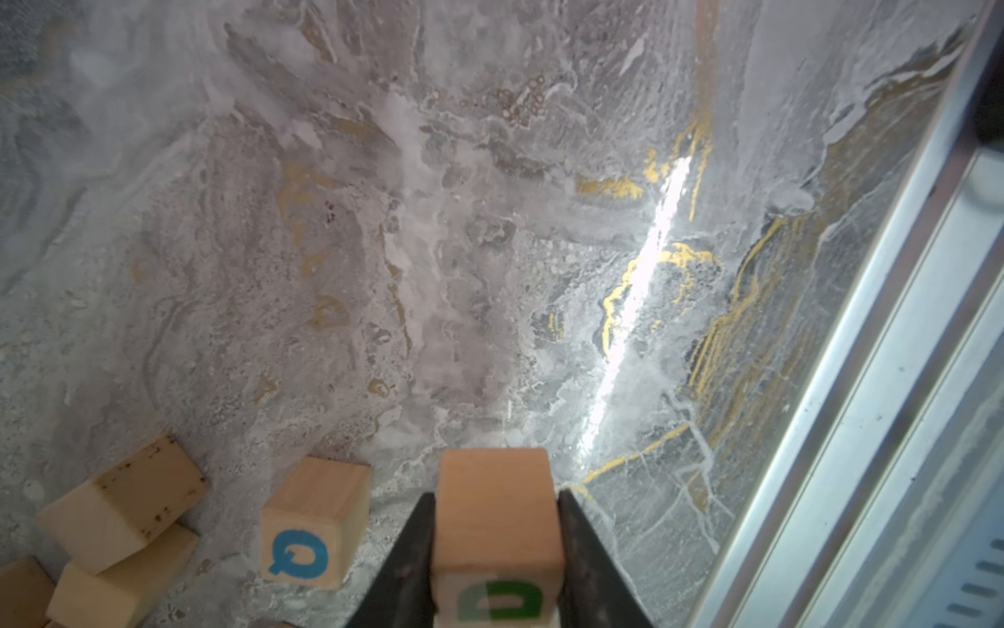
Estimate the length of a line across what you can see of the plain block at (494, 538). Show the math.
Real size: about 2.8 cm
Endpoints: (434, 538), (561, 538)
Apparent size = 561 - 434 = 127 px
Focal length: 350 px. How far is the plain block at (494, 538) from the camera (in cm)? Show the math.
Distance from the camera = focal length * real size / apparent size = 350 * 2.8 / 127 = 7.7 cm
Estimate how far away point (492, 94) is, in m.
0.120
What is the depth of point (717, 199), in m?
0.125
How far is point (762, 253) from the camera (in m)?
0.128
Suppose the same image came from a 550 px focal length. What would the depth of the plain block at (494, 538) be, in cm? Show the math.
Distance from the camera = focal length * real size / apparent size = 550 * 2.8 / 127 = 12.1 cm
